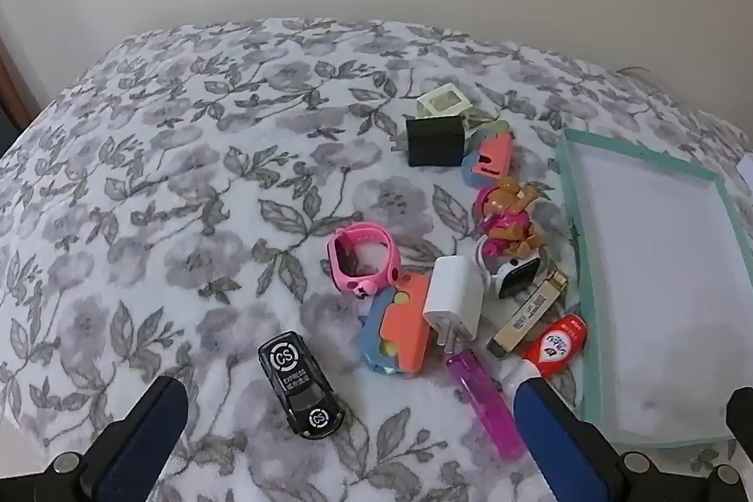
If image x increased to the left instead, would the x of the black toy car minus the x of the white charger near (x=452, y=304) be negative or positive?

positive

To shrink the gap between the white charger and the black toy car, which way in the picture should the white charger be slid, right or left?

left

